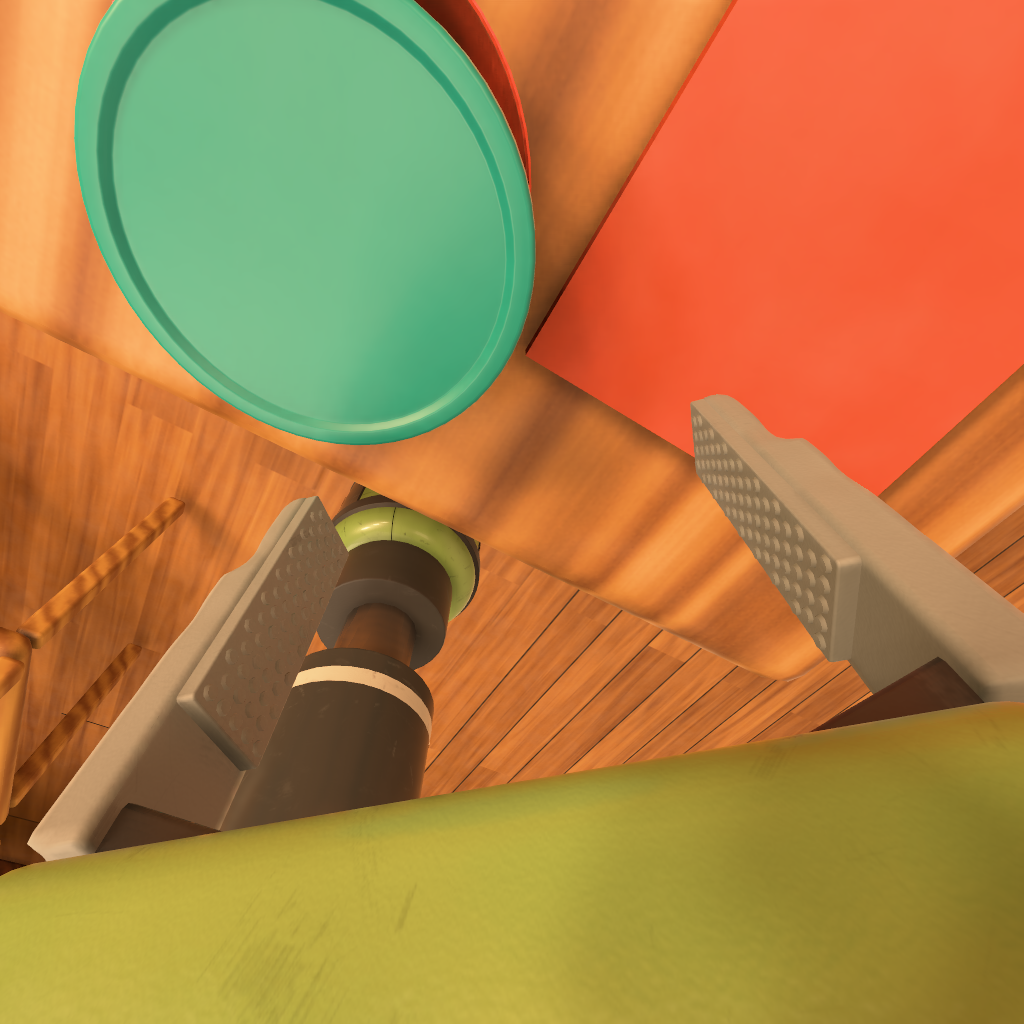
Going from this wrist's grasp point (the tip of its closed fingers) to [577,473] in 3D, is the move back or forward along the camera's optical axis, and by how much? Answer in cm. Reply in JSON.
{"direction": "forward", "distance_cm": 6.7}

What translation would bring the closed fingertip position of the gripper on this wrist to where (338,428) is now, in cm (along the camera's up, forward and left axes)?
(1.7, 0.6, 4.9)

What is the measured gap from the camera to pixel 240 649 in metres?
0.102

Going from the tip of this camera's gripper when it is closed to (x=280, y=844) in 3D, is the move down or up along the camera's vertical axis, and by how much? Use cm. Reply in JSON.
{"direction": "down", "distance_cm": 3.8}

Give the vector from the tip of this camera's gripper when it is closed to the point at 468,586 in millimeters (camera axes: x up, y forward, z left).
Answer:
(-80, 353, 40)

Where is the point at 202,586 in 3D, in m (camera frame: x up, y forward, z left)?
(-0.182, 1.263, 0.758)

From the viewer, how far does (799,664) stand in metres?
0.271

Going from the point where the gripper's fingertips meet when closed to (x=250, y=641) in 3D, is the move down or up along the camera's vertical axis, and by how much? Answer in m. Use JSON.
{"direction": "down", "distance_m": 0.034}

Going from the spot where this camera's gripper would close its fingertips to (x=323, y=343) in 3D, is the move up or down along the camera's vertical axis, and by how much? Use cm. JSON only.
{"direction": "up", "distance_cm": 3.7}

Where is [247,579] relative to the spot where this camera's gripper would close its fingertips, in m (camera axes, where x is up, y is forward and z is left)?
(-0.023, -0.032, 0.057)

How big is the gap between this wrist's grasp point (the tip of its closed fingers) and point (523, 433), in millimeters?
63

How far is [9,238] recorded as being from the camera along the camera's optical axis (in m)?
0.169

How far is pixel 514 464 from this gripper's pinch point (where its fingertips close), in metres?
0.066

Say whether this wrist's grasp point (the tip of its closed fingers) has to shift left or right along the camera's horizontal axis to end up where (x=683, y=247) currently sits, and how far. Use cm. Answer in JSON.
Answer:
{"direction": "right", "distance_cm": 5.5}

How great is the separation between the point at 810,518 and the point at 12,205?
24.4 cm

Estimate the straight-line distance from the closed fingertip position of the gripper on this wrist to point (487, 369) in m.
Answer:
0.032

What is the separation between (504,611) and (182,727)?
1231mm

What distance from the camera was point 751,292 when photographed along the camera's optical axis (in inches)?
6.59

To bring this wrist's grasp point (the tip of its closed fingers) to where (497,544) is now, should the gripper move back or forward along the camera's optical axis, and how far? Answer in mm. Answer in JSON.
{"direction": "forward", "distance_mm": 89}

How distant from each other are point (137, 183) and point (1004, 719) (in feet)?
0.556
